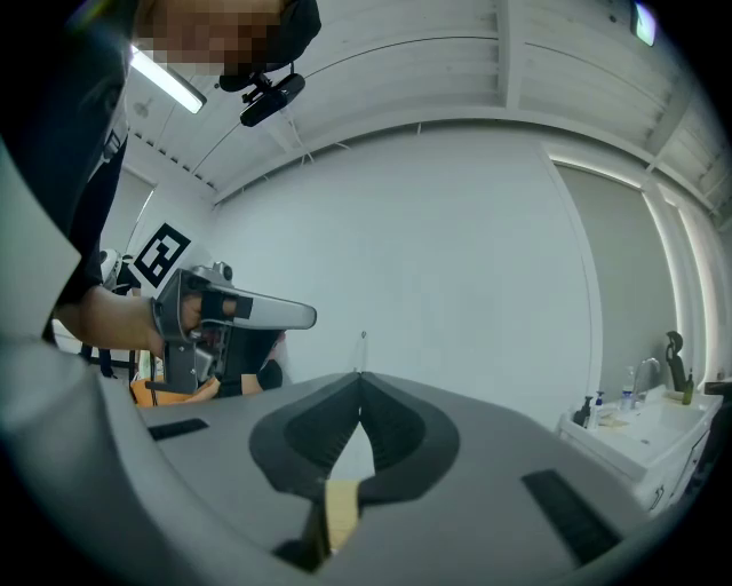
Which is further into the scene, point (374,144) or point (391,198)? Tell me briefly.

The farther one is point (374,144).

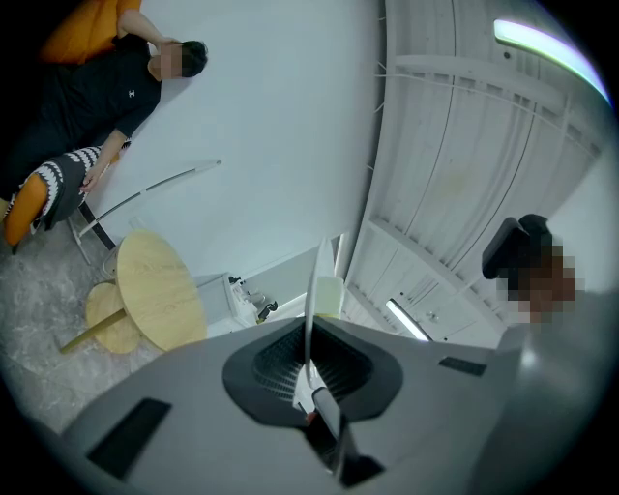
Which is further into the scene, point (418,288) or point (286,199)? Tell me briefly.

The farther one is point (418,288).

